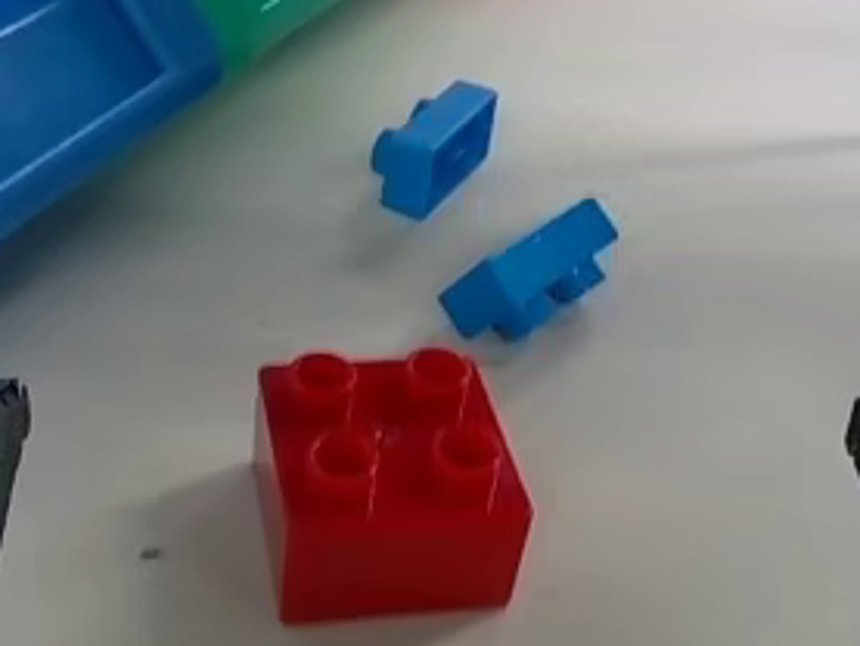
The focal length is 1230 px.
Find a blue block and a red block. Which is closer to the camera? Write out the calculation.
Blue block: pixel (520, 287), depth ≈ 20.1 cm
Red block: pixel (395, 501), depth ≈ 15.5 cm
Comparison: 15.5 < 20.1
Answer: red block
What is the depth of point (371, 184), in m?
0.244
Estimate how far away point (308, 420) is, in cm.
16.2
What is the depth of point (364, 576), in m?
0.157
